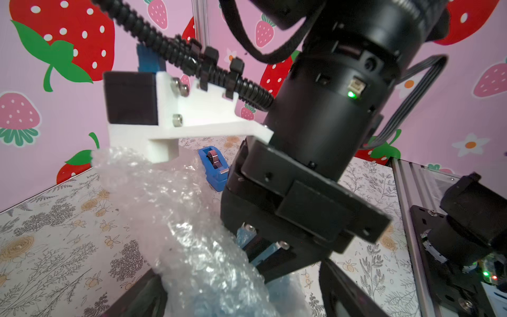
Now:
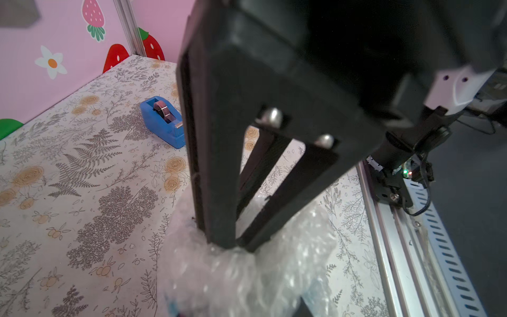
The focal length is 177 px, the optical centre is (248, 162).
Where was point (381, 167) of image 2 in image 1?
[444, 259]
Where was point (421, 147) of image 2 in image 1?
[499, 244]
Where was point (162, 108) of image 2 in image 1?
[213, 156]
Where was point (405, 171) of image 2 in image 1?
[485, 273]
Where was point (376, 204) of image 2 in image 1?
[437, 306]
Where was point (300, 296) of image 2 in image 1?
moved
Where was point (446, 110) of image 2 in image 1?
out of view
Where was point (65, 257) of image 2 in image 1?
[109, 264]
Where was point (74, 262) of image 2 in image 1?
[113, 271]
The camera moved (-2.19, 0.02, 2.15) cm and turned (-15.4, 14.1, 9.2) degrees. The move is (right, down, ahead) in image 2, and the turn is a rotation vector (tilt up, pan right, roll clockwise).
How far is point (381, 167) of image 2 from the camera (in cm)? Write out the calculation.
In image 1: (444, 259)
Lens distortion: small, but non-square pixels can throw off triangulation
Depth ≈ 36.6 cm
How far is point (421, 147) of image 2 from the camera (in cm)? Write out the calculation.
In image 1: (499, 244)
Lens distortion: small, but non-square pixels can throw off triangulation
Depth ≈ 30.1 cm
